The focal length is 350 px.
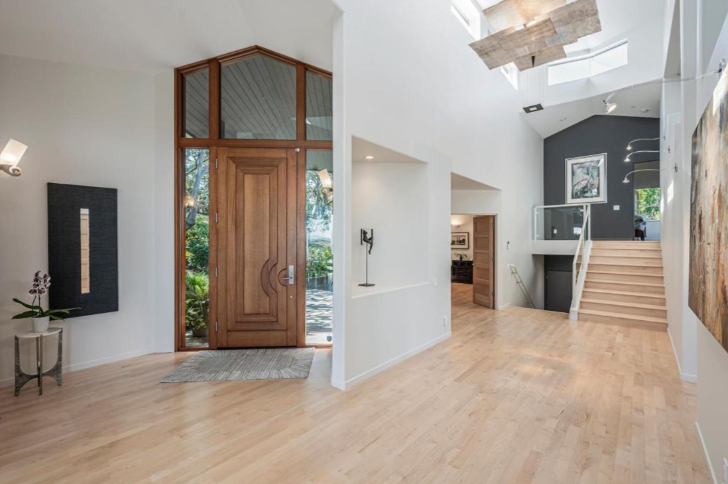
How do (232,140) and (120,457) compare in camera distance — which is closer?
(120,457)

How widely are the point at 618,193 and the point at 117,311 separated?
12008 mm

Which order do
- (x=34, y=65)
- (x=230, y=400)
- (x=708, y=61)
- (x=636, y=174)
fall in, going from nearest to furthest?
(x=708, y=61) → (x=230, y=400) → (x=34, y=65) → (x=636, y=174)

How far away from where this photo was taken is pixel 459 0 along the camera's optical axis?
6.65 m

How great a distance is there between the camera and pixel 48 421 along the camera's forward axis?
289 cm

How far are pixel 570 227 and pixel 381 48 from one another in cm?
728

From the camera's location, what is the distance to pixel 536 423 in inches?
112

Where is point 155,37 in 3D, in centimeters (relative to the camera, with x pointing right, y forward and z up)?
(-232, 389, 228)

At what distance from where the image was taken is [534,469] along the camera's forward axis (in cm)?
227

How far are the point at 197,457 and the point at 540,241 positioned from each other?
9.44m

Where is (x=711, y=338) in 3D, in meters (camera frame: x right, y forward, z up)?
(2.19, 2.19, -0.61)

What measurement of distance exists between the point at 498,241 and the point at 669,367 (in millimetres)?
4022

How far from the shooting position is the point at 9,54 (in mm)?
3731

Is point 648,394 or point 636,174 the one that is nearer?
point 648,394

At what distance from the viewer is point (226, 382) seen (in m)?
3.66

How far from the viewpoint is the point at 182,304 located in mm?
4617

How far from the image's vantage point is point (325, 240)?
4823 millimetres

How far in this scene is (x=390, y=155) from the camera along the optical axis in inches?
173

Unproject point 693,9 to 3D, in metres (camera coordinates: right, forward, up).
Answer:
(3.33, 3.50, 2.35)

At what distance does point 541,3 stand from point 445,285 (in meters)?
4.01

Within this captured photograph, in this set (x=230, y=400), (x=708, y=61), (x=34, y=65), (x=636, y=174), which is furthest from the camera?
(x=636, y=174)

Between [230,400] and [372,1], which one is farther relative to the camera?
[372,1]

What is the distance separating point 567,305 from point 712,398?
9.72m
